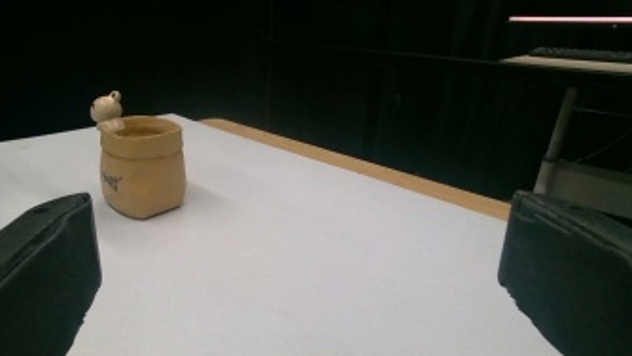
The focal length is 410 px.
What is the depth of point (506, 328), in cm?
25.5
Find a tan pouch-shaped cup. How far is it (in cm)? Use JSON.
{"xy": [142, 167], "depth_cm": 35.5}
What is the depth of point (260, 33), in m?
1.513
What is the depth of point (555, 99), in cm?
176.1
